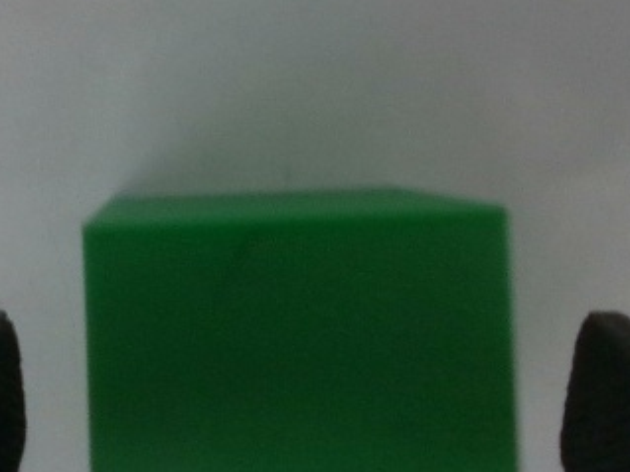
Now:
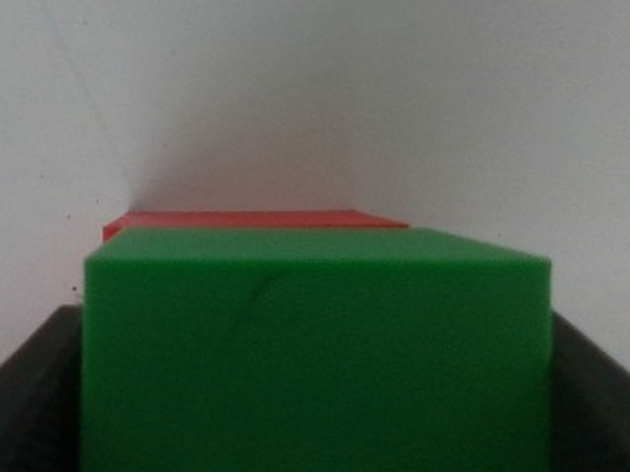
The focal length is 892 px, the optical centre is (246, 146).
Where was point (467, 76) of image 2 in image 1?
out of view
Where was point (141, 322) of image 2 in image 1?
moved
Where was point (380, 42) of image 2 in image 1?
out of view
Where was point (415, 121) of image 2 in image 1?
out of view
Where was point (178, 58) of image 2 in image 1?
out of view
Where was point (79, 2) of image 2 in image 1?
out of view
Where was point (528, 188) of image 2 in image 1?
out of view
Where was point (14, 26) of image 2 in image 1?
out of view
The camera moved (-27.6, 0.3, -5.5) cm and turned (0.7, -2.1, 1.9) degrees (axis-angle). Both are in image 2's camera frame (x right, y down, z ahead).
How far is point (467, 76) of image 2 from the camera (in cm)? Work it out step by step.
In image 1: out of view, so can't triangulate
Depth by eye ≈ 19.5 cm
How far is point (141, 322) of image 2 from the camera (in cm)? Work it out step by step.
In image 1: it moved, so can't triangulate
Depth by eye ≈ 9.7 cm
